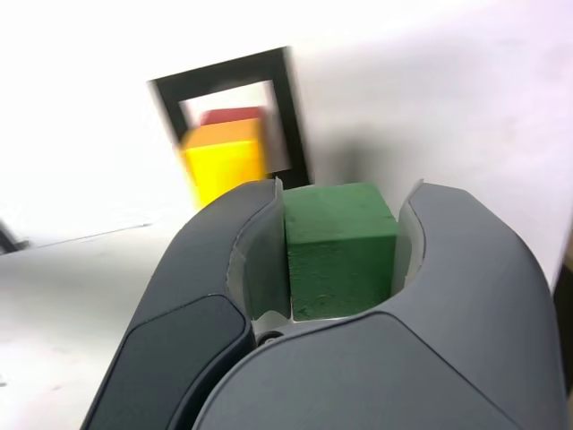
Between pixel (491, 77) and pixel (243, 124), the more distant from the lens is pixel (491, 77).
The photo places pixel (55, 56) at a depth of twenty-three centimetres.
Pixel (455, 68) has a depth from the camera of twenty-five centimetres.
